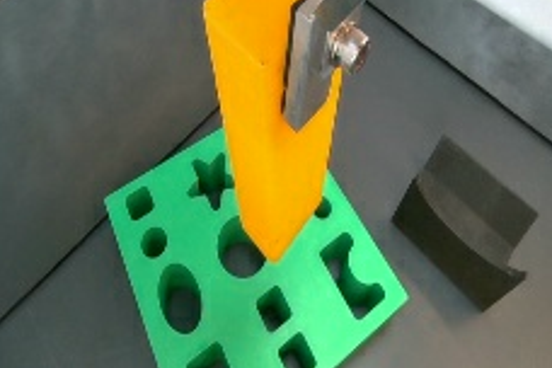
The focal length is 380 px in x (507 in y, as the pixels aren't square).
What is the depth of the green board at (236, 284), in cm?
35.8
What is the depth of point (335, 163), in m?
0.493
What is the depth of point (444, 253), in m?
0.413
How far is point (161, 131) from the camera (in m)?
0.478
